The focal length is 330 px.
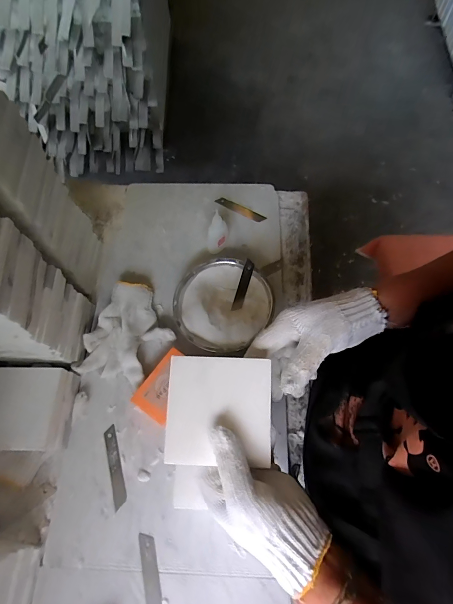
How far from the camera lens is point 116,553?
402 mm

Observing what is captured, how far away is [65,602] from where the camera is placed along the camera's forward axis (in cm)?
38.7

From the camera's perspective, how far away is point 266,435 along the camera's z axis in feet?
1.03

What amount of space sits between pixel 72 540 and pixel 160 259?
16.33 inches

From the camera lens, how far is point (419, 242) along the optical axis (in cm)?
79.3

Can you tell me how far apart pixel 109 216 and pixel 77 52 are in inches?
41.00

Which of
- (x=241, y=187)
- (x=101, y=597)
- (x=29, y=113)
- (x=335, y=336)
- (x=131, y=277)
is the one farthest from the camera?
(x=29, y=113)

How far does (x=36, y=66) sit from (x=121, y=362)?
145.4 centimetres

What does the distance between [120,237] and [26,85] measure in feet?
4.04

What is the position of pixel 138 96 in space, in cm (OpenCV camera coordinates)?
(-37.4, -87.4, 139.6)

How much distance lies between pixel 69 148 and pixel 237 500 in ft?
5.60

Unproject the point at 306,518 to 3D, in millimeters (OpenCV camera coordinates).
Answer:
(68, 184, 279)

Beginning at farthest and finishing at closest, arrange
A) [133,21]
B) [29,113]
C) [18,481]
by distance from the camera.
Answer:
[29,113] > [133,21] > [18,481]

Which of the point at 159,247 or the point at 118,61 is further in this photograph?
the point at 118,61

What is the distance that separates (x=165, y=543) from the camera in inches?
16.13

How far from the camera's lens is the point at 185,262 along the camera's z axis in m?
0.57

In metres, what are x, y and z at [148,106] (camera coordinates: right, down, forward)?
(-0.357, -0.889, 1.492)

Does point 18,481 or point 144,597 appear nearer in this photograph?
point 144,597

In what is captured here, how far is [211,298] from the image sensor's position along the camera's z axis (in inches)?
20.02

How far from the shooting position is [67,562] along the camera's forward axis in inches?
15.86

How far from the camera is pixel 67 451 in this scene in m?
0.46

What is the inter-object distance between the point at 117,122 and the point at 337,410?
157.5cm

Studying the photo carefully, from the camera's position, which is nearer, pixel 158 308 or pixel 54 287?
pixel 54 287
